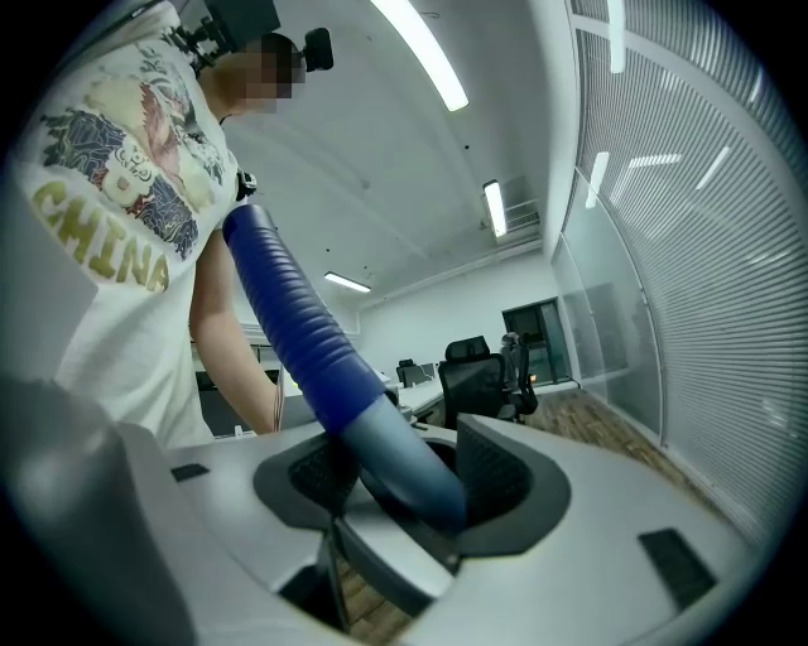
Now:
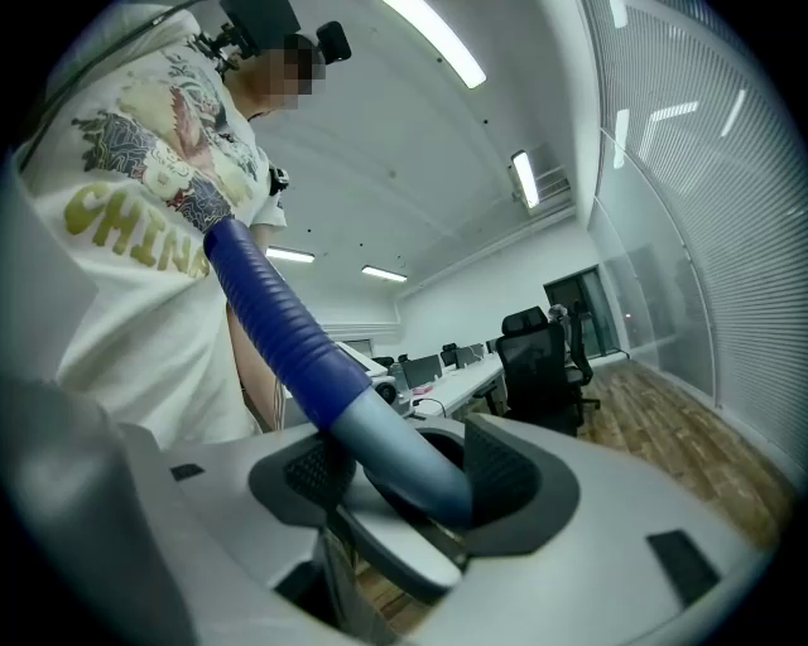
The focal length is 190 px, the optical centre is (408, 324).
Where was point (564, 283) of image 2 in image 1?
[523, 311]
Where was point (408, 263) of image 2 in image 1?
[374, 274]
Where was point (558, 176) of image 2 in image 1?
[529, 209]
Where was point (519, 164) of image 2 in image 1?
[490, 194]
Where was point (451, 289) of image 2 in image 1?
[413, 306]
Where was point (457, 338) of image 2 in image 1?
[414, 355]
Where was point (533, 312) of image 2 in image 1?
[477, 341]
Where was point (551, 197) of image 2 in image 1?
[519, 228]
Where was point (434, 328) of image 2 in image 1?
[394, 342]
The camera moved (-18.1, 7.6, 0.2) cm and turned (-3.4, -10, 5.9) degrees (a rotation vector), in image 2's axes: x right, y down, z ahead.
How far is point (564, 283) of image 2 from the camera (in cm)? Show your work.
Same point in image 1: (523, 311)
Lens distortion: too large to triangulate
Depth by eye ~ 339.0 cm
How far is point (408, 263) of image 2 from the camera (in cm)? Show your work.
Same point in image 1: (374, 274)
Lens distortion: small
With the camera's turn undone = (374, 274) rotated by (3.4, 10, -5.9) degrees = (402, 265)
Disparity in x = 402 - 408 = -6 px, too small to triangulate
Depth by eye ~ 503.4 cm
